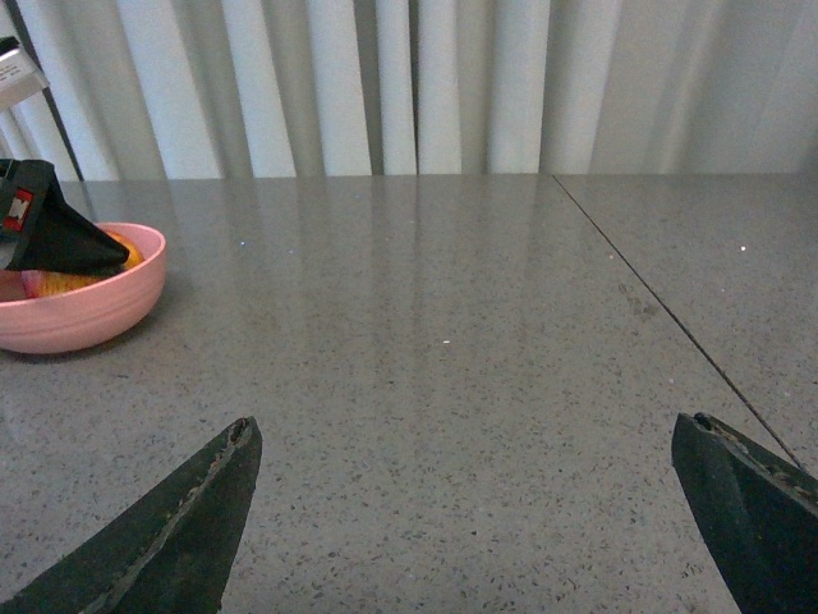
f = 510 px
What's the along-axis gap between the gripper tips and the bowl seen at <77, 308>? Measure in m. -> 0.183 m
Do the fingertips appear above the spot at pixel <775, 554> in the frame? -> Yes
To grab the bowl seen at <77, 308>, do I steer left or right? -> Left
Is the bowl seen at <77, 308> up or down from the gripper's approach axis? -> Down
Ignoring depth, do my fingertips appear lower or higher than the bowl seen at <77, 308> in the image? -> Lower
